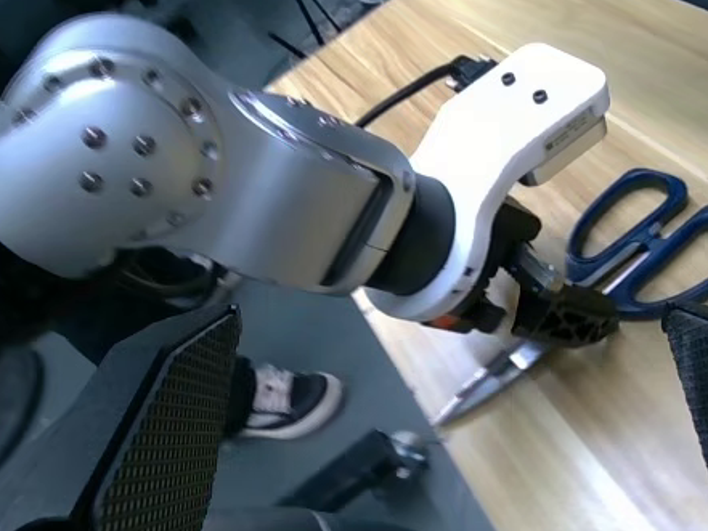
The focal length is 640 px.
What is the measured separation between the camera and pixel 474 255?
0.23m

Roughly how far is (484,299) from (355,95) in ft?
1.02

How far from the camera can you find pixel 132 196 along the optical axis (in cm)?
16.9

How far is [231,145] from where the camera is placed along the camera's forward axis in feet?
0.58

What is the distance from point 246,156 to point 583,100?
0.399ft

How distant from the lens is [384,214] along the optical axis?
8.14 inches

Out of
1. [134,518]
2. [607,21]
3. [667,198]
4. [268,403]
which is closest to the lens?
[134,518]

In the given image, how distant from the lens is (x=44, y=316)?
210 millimetres

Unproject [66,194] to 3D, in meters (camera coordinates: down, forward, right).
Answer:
(-0.018, 0.165, -0.073)

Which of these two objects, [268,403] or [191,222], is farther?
[268,403]

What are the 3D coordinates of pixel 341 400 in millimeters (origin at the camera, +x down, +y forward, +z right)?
(243, 1146, -22)

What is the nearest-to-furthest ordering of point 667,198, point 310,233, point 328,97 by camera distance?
1. point 310,233
2. point 667,198
3. point 328,97

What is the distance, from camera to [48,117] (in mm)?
158

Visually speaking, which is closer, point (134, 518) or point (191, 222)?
point (134, 518)

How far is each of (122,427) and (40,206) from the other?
119 millimetres

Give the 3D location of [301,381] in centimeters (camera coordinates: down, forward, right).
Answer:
(20.8, 115.2, -9.4)

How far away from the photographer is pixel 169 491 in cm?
7.5

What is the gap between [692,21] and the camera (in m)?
0.39

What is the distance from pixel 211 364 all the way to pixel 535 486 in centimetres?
23.1

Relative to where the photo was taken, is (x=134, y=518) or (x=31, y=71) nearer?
(x=134, y=518)

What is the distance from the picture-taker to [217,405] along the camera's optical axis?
9.3 centimetres

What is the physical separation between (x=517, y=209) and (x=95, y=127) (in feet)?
0.53

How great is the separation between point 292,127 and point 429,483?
0.89 meters
